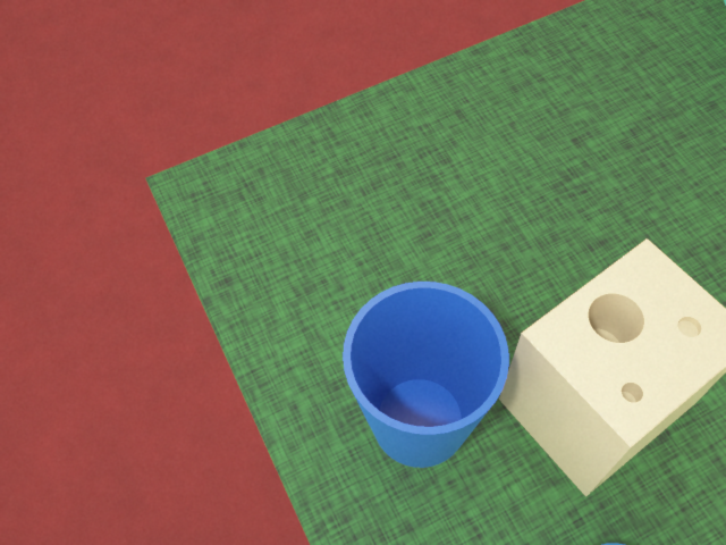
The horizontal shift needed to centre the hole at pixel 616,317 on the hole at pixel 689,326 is 3.0 cm.
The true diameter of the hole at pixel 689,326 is 0.9 cm.
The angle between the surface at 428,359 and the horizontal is 83 deg.
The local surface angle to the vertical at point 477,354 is 7 deg.
